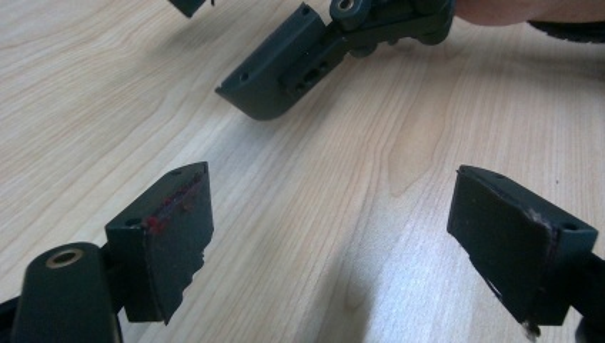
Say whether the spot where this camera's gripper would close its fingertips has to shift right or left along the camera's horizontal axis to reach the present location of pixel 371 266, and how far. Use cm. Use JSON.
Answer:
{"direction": "right", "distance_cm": 2.0}

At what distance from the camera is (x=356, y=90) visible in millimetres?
189

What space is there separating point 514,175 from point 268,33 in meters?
0.17

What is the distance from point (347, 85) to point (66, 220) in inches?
6.21

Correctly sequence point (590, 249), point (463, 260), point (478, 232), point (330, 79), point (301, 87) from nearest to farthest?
point (590, 249)
point (478, 232)
point (301, 87)
point (463, 260)
point (330, 79)

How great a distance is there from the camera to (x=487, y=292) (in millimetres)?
132

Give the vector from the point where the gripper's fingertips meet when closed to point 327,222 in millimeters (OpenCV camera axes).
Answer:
(2, 15, 26)

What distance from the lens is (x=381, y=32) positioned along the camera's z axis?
103mm

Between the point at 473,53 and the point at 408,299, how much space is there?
190 millimetres

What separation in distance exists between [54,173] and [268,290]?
0.351 ft

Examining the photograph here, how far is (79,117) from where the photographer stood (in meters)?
0.15

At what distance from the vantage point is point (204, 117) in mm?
162

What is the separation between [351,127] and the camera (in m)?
0.17

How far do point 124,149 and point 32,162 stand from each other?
3.8 centimetres

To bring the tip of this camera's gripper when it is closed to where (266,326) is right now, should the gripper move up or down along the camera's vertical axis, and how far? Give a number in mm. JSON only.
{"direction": "down", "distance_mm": 50}

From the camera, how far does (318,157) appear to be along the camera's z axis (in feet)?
0.52

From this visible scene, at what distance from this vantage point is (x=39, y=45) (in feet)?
0.57

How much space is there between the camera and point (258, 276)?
124 millimetres

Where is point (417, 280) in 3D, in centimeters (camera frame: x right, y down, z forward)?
(4.9, 4.6, 13.1)

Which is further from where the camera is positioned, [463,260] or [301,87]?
[463,260]

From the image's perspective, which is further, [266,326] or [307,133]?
[307,133]

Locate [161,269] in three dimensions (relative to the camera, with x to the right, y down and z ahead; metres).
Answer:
(-0.030, 0.021, 0.065)

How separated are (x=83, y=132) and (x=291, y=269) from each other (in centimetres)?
11.9

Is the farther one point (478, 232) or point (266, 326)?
point (266, 326)

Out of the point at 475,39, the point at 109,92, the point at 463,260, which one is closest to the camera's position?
the point at 463,260

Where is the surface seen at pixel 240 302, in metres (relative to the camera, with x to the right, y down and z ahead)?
(-0.024, 0.050, 0.118)

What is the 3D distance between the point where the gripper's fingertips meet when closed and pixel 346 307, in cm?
4.7
